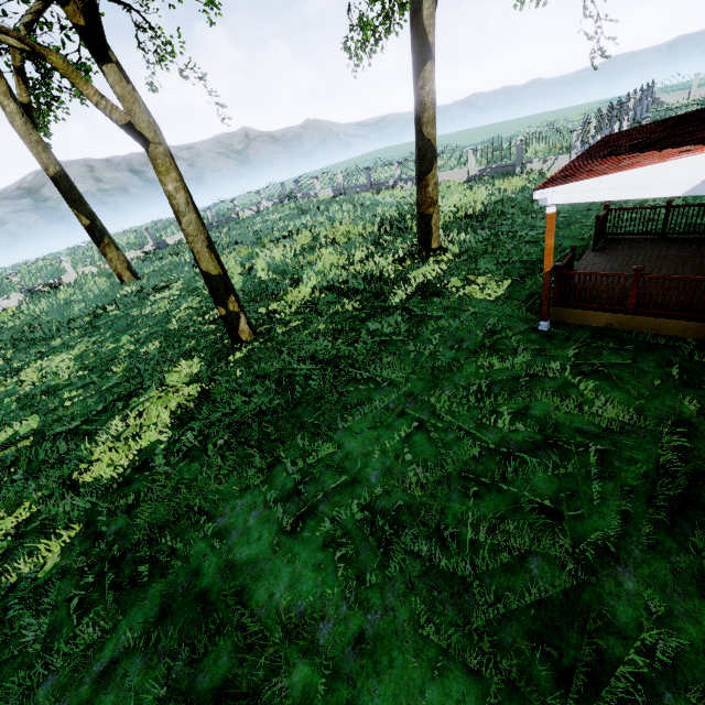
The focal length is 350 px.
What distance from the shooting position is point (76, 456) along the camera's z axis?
8.34m

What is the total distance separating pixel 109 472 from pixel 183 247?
1016 inches

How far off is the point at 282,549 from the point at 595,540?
4.20 meters

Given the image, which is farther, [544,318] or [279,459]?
[544,318]

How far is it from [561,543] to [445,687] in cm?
207

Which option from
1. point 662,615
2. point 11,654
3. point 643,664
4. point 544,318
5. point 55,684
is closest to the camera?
point 643,664

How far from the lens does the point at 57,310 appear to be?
18.6 m

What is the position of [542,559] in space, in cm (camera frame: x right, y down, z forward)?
(236, 257, 438)

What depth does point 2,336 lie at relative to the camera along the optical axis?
1925cm

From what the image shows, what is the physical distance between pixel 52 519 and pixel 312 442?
17.1 ft

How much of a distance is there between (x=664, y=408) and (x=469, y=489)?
3446mm

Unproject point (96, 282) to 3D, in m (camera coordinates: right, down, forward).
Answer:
(-17.43, -4.76, 23.98)

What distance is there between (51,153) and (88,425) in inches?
695

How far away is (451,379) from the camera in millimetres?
7668

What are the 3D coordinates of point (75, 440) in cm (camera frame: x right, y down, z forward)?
(-686, 217, 873)

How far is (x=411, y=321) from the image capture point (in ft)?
33.7

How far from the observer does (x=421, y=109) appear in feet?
38.5

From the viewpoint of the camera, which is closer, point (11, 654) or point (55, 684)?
point (55, 684)

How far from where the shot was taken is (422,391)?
7547mm

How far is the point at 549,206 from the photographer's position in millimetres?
7016

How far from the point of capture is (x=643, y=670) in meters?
3.27

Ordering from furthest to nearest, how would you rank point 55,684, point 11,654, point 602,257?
point 602,257
point 11,654
point 55,684

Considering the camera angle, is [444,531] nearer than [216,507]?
Yes
